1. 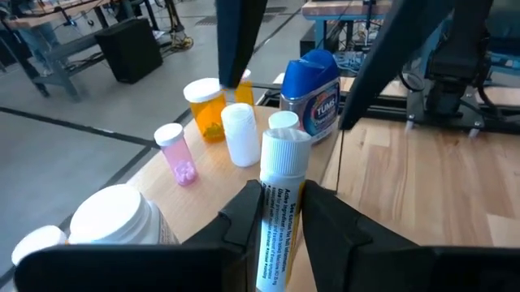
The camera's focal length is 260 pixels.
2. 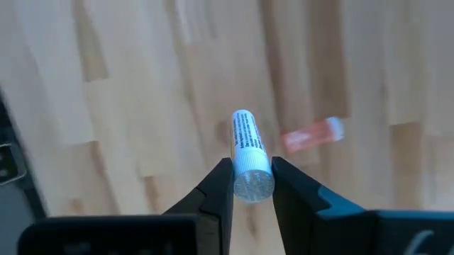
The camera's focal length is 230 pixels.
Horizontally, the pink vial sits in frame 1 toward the left.
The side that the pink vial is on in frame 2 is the right.
